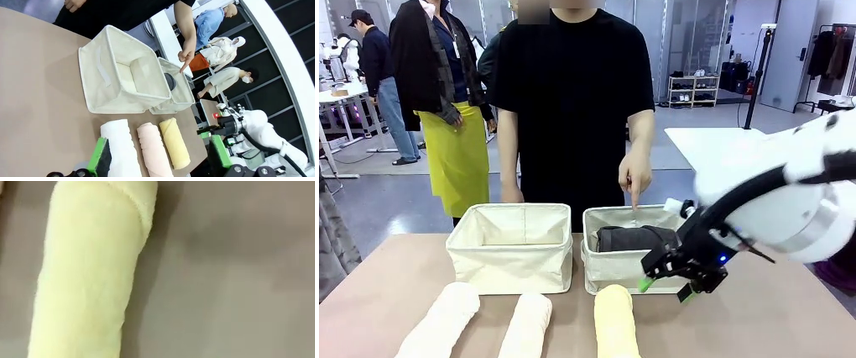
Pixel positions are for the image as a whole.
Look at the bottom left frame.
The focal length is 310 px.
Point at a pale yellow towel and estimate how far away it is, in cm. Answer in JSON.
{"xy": [93, 272], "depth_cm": 21.4}
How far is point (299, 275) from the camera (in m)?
0.21
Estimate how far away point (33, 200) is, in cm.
30.0
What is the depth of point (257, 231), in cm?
21.7
